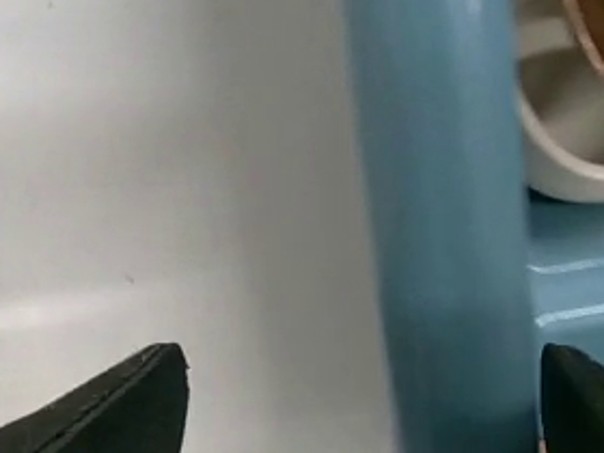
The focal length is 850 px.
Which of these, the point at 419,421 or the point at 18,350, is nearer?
the point at 419,421

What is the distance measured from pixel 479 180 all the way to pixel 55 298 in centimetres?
12.2

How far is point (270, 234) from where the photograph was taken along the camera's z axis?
19.5 centimetres

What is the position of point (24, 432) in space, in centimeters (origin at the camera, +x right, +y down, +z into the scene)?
(-3.3, 2.5, 10.4)

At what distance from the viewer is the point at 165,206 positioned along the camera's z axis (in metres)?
0.191

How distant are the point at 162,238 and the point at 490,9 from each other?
0.112 m

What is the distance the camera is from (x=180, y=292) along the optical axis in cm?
19.6

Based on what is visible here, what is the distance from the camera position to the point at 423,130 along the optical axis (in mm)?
101

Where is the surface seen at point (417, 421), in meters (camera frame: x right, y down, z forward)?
(0.016, 0.027, 0.113)

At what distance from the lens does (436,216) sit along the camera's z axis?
0.103 metres

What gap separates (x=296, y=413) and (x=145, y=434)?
81 millimetres

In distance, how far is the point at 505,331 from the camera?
10.8 centimetres

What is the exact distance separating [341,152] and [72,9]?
0.207 ft

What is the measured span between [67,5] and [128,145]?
3.1cm

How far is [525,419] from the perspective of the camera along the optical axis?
4.37 inches

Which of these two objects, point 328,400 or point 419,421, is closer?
point 419,421

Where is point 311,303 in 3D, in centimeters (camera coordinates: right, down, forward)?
(0.3, 1.8, 19.9)

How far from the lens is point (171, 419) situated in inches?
5.61

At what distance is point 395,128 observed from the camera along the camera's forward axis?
0.336ft
